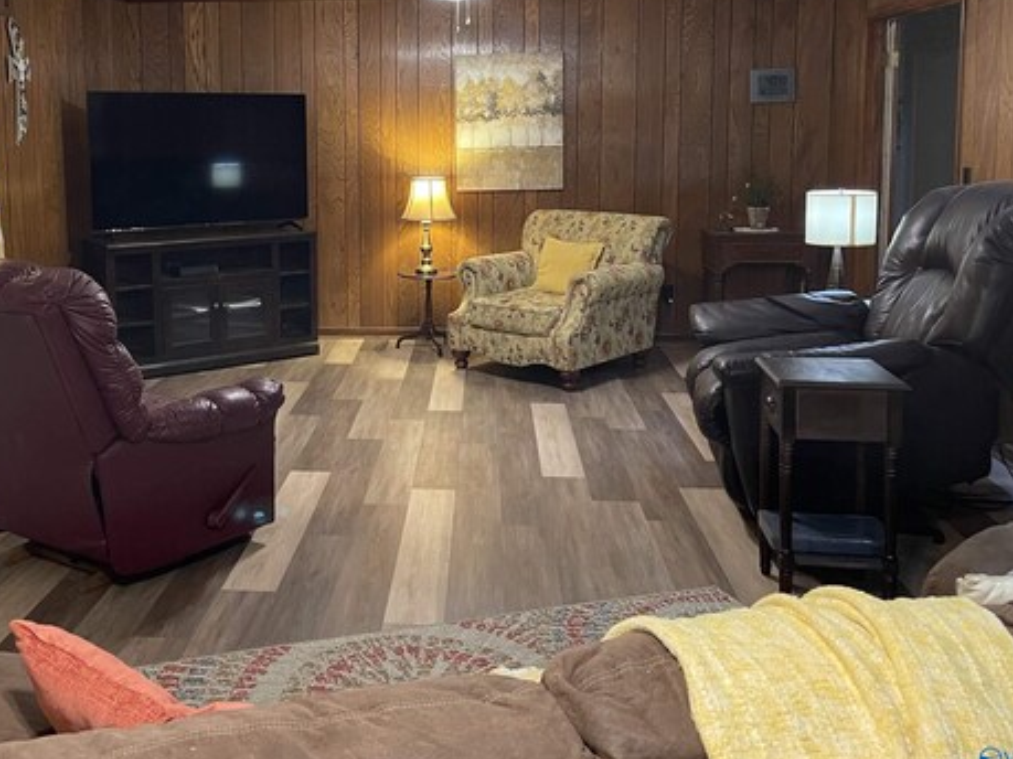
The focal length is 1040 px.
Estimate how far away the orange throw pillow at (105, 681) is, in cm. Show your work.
Endpoints: (14, 620), (233, 709)
Real span ~ 25.5 cm
Span in the image = sqrt((233 - 14)**2 + (709 - 620)**2) = 236 px
Distance from the camera = focal length * real span / span in the image = 1040 * 25.5 / 236 = 112.4 cm
